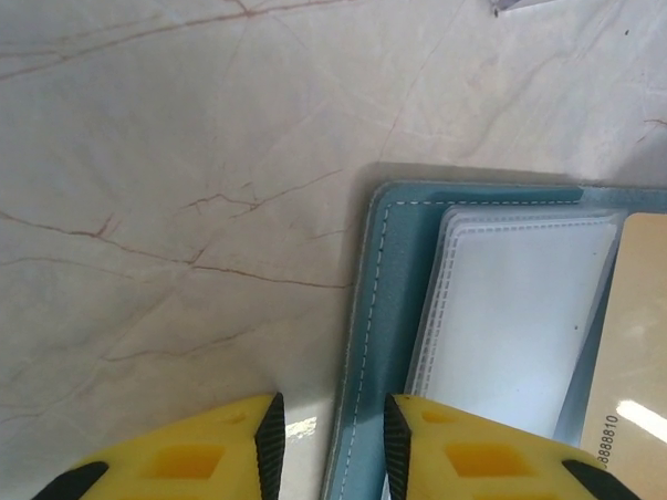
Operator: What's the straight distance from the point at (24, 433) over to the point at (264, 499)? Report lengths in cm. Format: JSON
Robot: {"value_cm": 4.1}
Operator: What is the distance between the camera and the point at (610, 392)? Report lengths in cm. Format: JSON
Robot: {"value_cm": 11.4}
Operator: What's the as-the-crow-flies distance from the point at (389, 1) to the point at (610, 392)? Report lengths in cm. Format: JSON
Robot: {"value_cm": 11.0}
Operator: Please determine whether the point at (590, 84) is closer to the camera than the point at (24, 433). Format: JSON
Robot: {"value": false}
